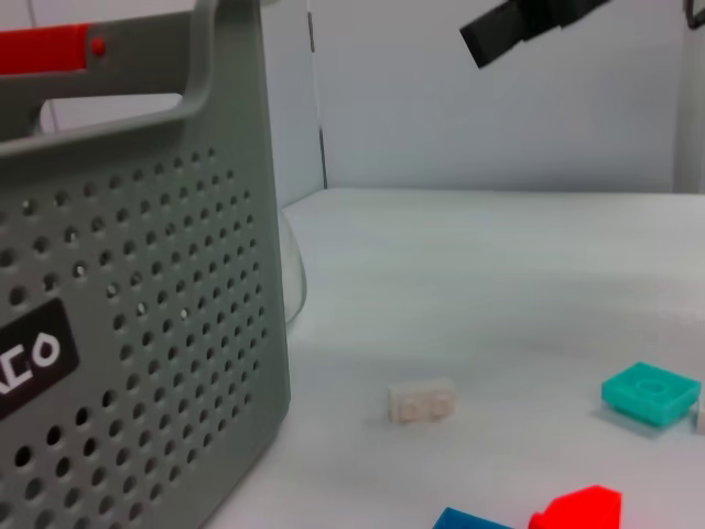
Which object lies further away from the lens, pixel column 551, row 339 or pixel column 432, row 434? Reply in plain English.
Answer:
My answer is pixel column 551, row 339.
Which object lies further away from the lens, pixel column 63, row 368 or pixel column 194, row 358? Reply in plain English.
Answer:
My answer is pixel column 194, row 358.
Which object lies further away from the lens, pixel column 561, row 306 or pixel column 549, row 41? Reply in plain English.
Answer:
My answer is pixel column 549, row 41.
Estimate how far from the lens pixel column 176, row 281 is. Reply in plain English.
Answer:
Pixel column 176, row 281 sits about 22.8 cm away.
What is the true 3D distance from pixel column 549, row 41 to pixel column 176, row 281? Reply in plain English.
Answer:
Best guess: 60.0 cm.
